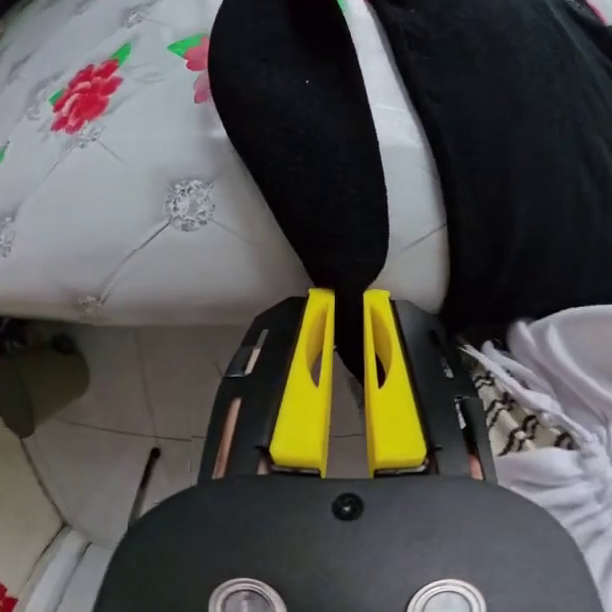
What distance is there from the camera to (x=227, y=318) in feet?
0.574

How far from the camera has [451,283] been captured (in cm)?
16.1

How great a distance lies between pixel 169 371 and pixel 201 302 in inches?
32.69

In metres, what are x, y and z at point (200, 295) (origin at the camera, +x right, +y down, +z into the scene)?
(-0.062, -0.006, 0.161)

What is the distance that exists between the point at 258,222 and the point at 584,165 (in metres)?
0.256

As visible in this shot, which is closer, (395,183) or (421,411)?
(421,411)

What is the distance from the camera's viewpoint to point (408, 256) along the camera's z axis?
154 millimetres

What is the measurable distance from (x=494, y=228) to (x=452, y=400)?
13.2 cm

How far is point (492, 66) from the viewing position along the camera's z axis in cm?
12.6

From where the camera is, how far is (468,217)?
14.4 cm

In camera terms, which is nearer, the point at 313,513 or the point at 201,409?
the point at 313,513

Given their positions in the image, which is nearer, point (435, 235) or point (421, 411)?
point (421, 411)

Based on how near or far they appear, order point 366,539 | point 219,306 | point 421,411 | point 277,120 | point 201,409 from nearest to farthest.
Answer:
point 366,539
point 421,411
point 277,120
point 219,306
point 201,409

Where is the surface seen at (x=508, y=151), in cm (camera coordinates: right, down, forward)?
(13.1, -10.4, 13.5)

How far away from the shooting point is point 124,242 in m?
0.147

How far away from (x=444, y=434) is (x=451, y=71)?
0.705 feet

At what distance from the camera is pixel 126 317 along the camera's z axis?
0.169 meters

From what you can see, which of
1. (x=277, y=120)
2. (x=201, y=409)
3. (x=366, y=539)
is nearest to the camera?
(x=366, y=539)

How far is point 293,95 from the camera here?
0.122 meters

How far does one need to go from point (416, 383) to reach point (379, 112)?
15.9cm

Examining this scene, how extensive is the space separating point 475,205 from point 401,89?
9.4cm

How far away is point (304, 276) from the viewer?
15.7 centimetres

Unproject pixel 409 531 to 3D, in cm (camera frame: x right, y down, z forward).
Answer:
(1.7, 4.4, 4.1)
